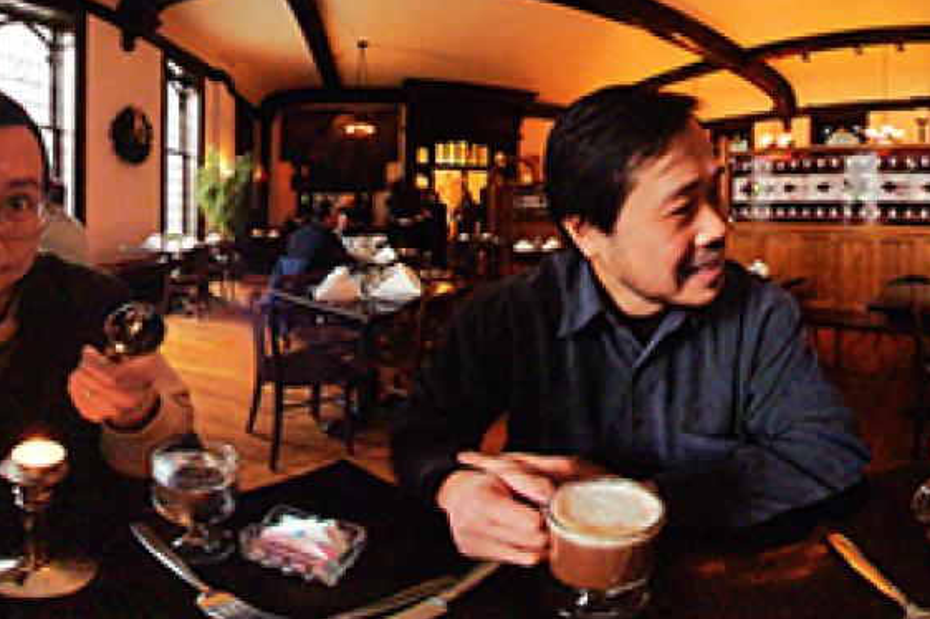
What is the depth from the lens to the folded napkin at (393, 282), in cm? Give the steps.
Edge pixels: (370, 293), (422, 293)
Real size across the view ≈ 27.8 cm
Size in the image = 422 − 370 = 52 px
Focal length ≈ 750 px
Distance from the camera = focal length × real size / size in the image = 750 × 27.8 / 52 = 401.0 cm
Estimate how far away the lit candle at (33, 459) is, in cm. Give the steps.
Edge pixels: (7, 465), (65, 449)
Real size across the view ≈ 6.4 cm
Size in the image = √((65 − 7)² + (465 − 449)²) = 60 px
Distance from the camera = focal length × real size / size in the image = 750 × 6.4 / 60 = 80.0 cm
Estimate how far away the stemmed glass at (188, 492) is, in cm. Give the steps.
Edge pixels: (194, 439), (194, 560)
Real size across the view ≈ 13.5 cm
Size in the image = 560 − 439 = 121 px
Distance from the camera = focal length × real size / size in the image = 750 × 13.5 / 121 = 83.7 cm
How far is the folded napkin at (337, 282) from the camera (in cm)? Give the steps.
Edge pixels: (313, 292), (362, 292)
Real size across the view ≈ 25.8 cm
Size in the image = 362 − 313 = 49 px
Distance from the camera = focal length × real size / size in the image = 750 × 25.8 / 49 = 394.9 cm
